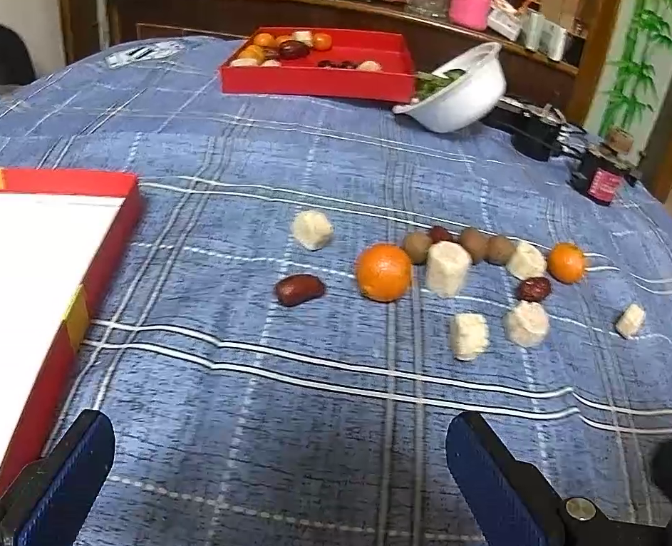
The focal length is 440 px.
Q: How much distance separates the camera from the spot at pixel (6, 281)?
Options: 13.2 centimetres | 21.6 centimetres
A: 21.6 centimetres
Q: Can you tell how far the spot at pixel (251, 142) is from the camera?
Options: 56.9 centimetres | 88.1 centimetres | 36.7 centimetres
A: 36.7 centimetres
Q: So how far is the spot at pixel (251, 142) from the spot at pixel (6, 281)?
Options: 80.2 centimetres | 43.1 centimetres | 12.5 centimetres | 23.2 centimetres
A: 23.2 centimetres
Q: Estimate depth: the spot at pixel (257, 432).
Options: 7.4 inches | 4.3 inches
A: 7.4 inches
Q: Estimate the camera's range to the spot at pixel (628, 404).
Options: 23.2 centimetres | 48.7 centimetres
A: 23.2 centimetres
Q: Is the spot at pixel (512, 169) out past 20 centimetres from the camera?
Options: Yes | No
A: Yes
